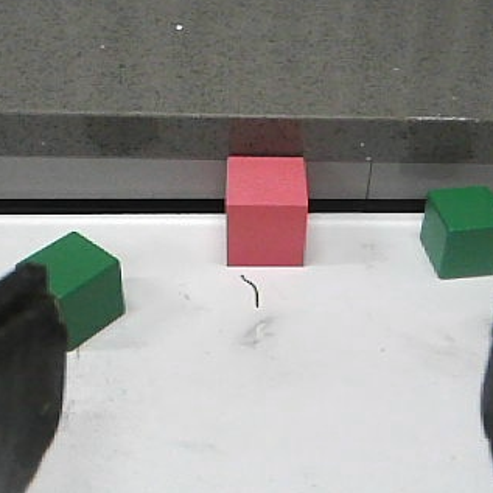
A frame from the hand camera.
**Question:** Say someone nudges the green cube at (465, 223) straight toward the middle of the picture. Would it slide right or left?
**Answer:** Left.

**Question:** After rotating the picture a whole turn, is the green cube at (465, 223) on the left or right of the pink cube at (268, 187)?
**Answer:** Right.

